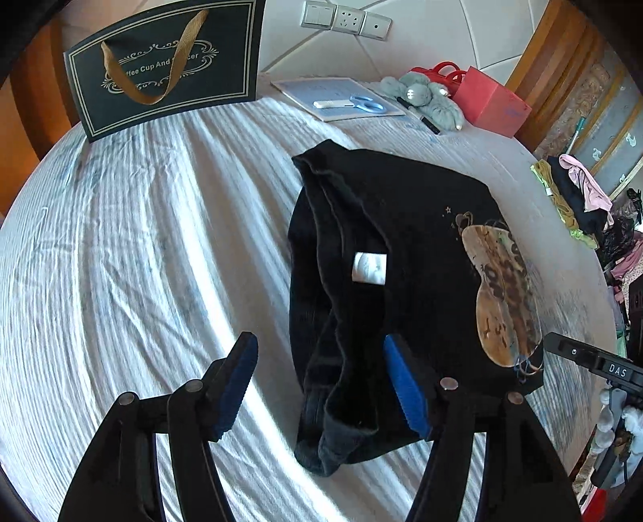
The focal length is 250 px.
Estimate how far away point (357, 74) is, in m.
0.577
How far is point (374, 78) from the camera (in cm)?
60.1
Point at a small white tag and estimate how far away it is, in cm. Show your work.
Pixel: (369, 267)
Edges: (352, 267), (386, 269)
Size in pixels = √((386 - 352)² + (269 - 267)²) = 34 px
True size ≈ 2.5 cm
Depth = focal length × true size / size in pixels = 250 × 2.5 / 34 = 18.4 cm
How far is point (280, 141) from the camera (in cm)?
26.2
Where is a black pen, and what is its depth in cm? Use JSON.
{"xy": [425, 120], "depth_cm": 36.9}
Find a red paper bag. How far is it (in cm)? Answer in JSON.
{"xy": [487, 104], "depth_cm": 40.0}
